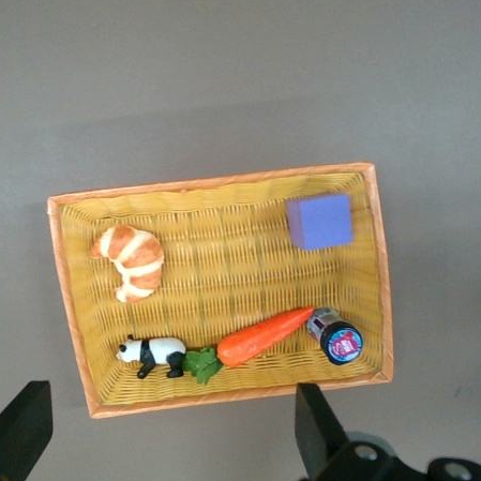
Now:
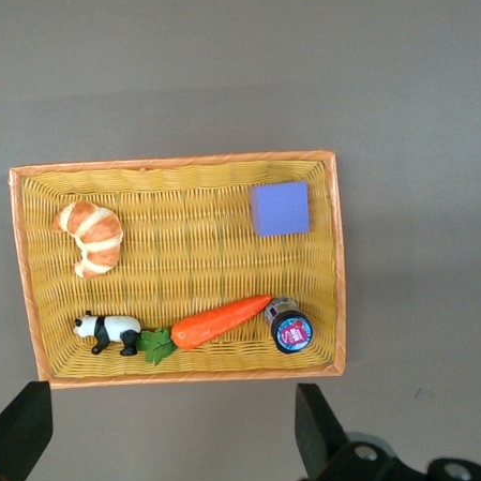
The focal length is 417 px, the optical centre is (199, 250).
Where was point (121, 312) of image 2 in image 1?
[163, 333]
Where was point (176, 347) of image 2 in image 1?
[222, 365]
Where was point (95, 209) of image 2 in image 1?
[136, 233]
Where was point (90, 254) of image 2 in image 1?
[133, 279]
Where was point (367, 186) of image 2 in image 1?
[400, 193]
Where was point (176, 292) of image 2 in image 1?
[217, 310]
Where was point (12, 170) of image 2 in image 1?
[50, 199]
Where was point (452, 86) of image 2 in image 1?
[477, 90]
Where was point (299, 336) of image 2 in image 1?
[350, 347]
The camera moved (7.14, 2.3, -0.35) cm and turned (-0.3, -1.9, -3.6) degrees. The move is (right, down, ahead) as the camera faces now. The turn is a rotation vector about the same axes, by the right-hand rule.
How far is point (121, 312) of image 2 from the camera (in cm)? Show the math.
In image 1: (163, 333)
Lens distortion: small
Corrected for the turn = (163, 333) rotated by (0.3, 1.9, 3.6) degrees = (172, 329)
Disparity in x = 172 - 121 = 51 px
Pixels from centre = 172 - 199 = -27 px
Depth = (focal length * move right - pixels from centre * move ahead) / disparity = (417 * 7.14 - (-27) * (-0.35)) / 51 = (2977.38 - 9.45) / 51 = 2967.93 / 51 = 58.2 cm
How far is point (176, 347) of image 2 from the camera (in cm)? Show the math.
In image 1: (222, 365)
Lens distortion: small
Corrected for the turn = (222, 365) rotated by (0.3, 1.9, 3.6) degrees = (229, 365)
Disparity in x = 229 - 176 = 53 px
Pixels from centre = 229 - 199 = 30 px
Depth = (focal length * move right - pixels from centre * move ahead) / disparity = (417 * 7.14 - 30 * (-0.35)) / 53 = (2977.38 - (-10.5)) / 53 = 2987.88 / 53 = 56.4 cm
